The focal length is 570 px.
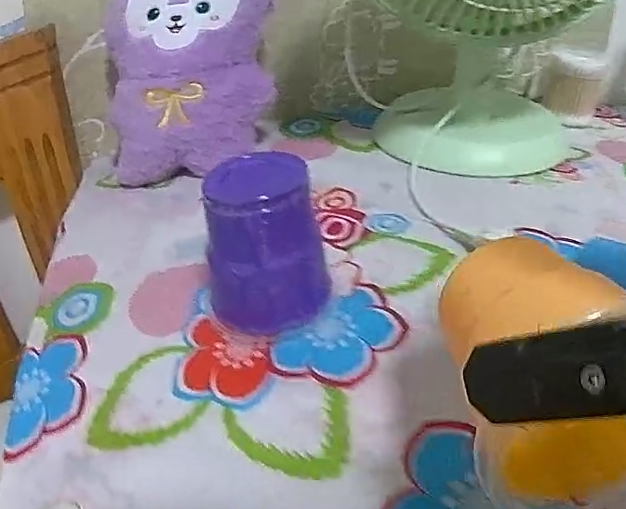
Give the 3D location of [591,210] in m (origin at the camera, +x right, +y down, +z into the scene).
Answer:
(0.201, -0.038, 0.387)

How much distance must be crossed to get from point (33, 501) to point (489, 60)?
0.44 metres

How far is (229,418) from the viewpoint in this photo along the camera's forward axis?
0.26m

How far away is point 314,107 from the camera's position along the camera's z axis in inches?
22.29

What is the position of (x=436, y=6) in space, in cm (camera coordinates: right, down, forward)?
(6.8, -16.3, 34.4)

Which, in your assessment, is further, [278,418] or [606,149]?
[606,149]

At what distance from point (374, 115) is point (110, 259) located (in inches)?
11.66

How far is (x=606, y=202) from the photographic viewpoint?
39.7cm

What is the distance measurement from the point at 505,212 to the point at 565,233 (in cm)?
4.6

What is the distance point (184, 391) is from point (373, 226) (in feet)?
0.56

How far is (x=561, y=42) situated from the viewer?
55.8cm

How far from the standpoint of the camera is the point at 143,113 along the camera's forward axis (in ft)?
1.43

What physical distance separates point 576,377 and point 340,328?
20.9 cm

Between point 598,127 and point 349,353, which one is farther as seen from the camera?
point 598,127

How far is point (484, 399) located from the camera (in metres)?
0.12

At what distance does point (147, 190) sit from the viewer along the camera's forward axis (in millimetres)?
465

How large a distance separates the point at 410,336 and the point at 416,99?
30.0cm

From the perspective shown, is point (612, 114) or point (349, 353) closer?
point (349, 353)

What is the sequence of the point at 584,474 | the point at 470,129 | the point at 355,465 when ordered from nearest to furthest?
the point at 584,474 → the point at 355,465 → the point at 470,129

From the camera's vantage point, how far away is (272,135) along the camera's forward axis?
530 millimetres

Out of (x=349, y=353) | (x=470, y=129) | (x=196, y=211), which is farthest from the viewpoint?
(x=470, y=129)

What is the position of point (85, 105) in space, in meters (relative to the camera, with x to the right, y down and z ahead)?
(-0.227, -0.148, 0.513)

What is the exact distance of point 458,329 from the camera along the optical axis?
17.9 cm
